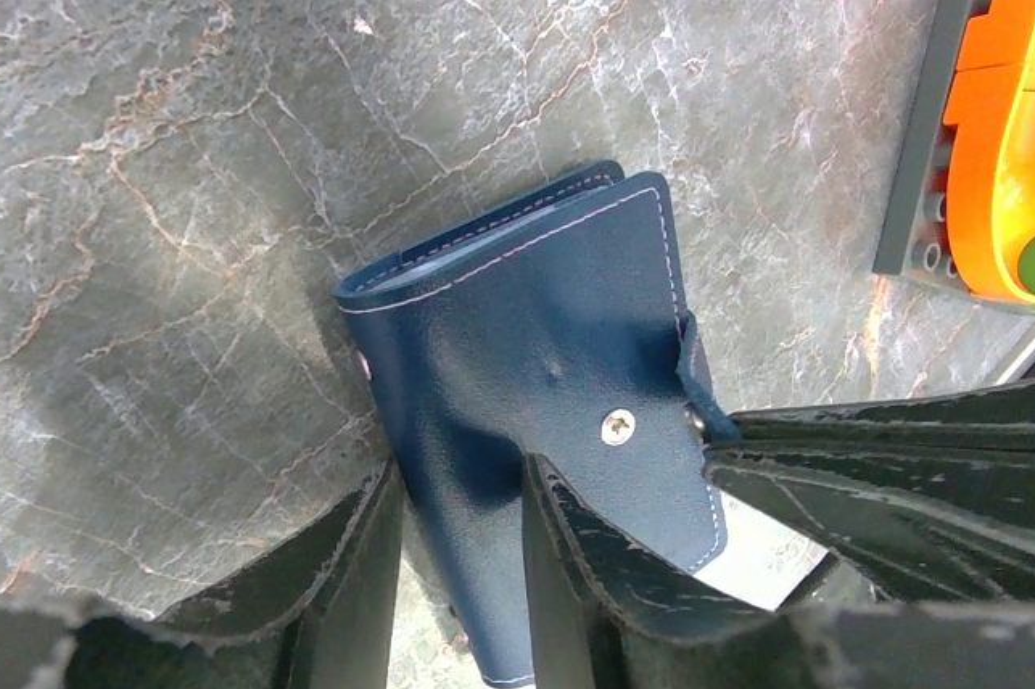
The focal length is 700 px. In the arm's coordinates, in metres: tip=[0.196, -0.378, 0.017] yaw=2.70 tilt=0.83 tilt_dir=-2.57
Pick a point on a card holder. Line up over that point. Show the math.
Card holder: at (530, 366)
Where the gripper would land: (457, 472)
Error right in the image ≈ 0.012 m
Error up in the image ≈ 0.023 m
Image right, in the arm's axes = (cos(yaw), sin(yaw)) = (cos(2.70), sin(2.70)) = (-0.904, 0.427)
Image up, in the arm's axes = (-sin(yaw), cos(yaw)) = (-0.427, -0.904)
Move = error right * image right + error up * image up = 0.012 * (-0.904, 0.427) + 0.023 * (-0.427, -0.904) = (-0.021, -0.016) m
Goal = tip + move = (0.196, -0.378) + (-0.021, -0.016) = (0.175, -0.394) m
Length of the move = sqrt((-0.021)^2 + (-0.016)^2) = 0.026 m
Lined up before moving (within 0.02 m)? 0.026 >= 0.02, so no
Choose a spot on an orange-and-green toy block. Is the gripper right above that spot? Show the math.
Orange-and-green toy block: at (1029, 158)
Where the gripper would land: (457, 472)
Error right in the image ≈ 0.195 m
Error up in the image ≈ 0.074 m
Image right, in the arm's axes = (cos(yaw), sin(yaw)) = (cos(2.70), sin(2.70)) = (-0.904, 0.427)
Image up, in the arm's axes = (-sin(yaw), cos(yaw)) = (-0.427, -0.904)
Move = error right * image right + error up * image up = 0.195 * (-0.904, 0.427) + 0.074 * (-0.427, -0.904) = (-0.208, 0.016) m
Goal = tip + move = (0.196, -0.378) + (-0.208, 0.016) = (-0.012, -0.362) m
Length of the move = sqrt((-0.208)^2 + 0.016^2) = 0.209 m
Lined up (within 0.02 m)? 0.209 >= 0.02, so no
